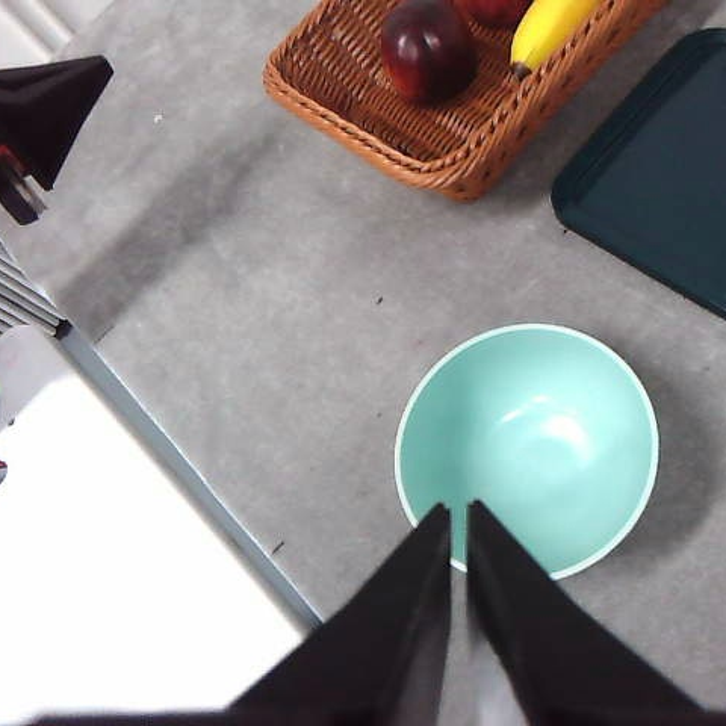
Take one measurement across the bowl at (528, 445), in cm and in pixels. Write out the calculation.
Physical size ≈ 11.7 cm
Edge pixels: (397, 439), (658, 460)
Size in the image = sqrt((658 - 397)^2 + (460 - 439)^2) = 262 px
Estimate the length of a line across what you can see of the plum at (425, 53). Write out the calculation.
Physical size ≈ 6.3 cm
Edge pixels: (381, 53), (477, 53)
Size in the image = 477 - 381 = 96 px
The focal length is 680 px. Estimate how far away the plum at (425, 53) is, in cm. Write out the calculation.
Depth = focal length * physical size / size in the image = 680 * 6.3 / 96 = 44.6 cm
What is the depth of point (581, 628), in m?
0.08
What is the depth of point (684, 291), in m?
0.37
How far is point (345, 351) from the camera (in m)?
0.42
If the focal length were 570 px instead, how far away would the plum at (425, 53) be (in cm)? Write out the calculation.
Depth = focal length * physical size / size in the image = 570 * 6.3 / 96 = 37.4 cm
